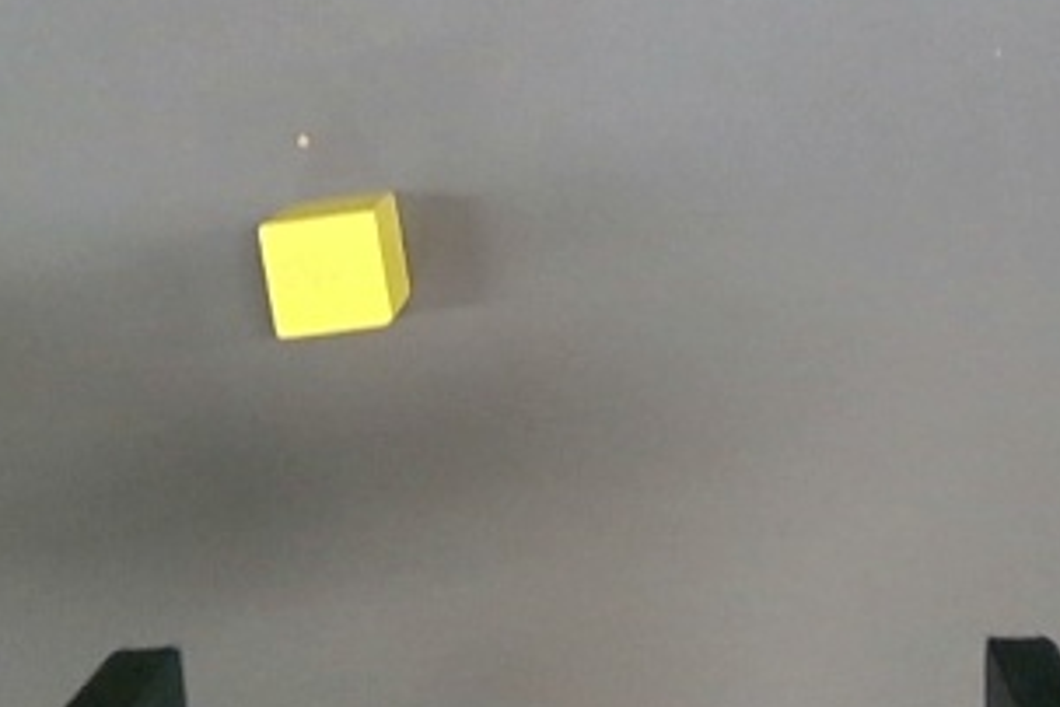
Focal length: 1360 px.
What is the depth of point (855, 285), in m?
0.617
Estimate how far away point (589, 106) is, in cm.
60.3
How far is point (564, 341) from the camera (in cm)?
61.9
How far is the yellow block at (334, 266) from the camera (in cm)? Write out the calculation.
Physical span ≈ 5.5 cm
Endpoints: (324, 200), (345, 332)
Span in the image = √((345 − 324)² + (332 − 200)²) = 134 px
Depth = focal length × physical span / span in the image = 1360 × 5.5 / 134 = 55.8 cm
